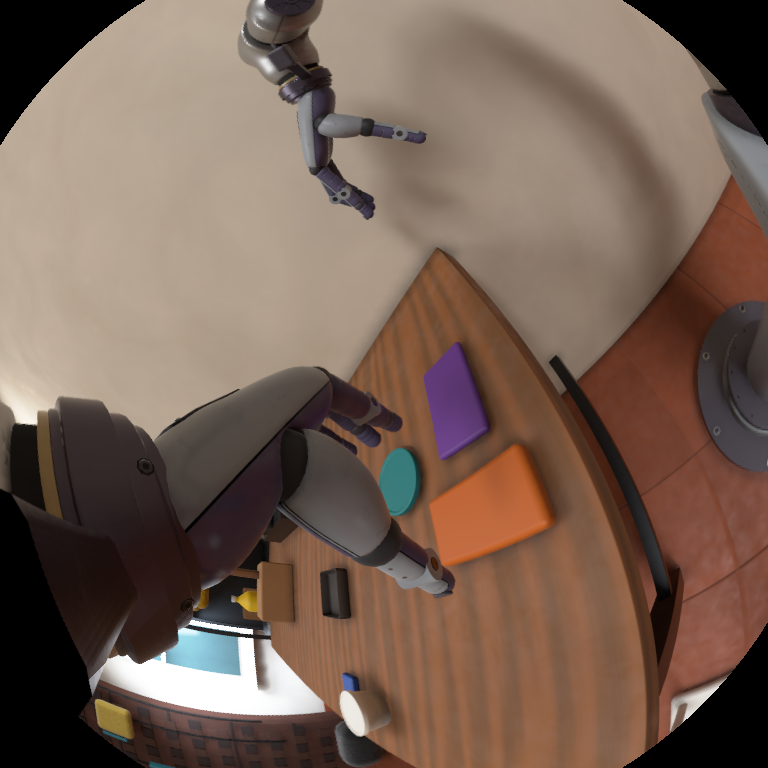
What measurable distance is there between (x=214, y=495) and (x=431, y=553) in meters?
0.11

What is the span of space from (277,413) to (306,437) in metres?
0.01

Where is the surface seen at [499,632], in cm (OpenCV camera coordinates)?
(11.9, 25.7, 17.9)

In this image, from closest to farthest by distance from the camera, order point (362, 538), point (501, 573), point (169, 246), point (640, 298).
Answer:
point (362, 538) → point (501, 573) → point (169, 246) → point (640, 298)

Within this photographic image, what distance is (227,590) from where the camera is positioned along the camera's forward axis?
1533 mm

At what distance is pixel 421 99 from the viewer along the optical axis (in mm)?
299

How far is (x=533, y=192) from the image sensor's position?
0.44 m

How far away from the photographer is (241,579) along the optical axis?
166.8 centimetres

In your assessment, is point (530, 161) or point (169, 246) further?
point (169, 246)

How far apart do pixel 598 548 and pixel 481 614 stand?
0.495ft

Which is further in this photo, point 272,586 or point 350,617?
point 272,586

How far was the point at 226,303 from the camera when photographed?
0.57 m

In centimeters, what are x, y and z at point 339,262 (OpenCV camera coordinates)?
(-9.6, -26.2, 54.3)

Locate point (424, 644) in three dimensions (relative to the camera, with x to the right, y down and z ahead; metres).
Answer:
(0.055, 0.356, 0.248)

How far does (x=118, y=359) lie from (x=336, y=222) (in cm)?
83.9

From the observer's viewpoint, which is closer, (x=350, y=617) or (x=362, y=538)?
(x=362, y=538)

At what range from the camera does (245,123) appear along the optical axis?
28.9 cm

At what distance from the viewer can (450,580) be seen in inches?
4.62

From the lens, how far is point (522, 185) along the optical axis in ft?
1.41

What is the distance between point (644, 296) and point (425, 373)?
983mm

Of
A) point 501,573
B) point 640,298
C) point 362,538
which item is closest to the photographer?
point 362,538

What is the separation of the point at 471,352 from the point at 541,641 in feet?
1.18

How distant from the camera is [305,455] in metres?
0.08
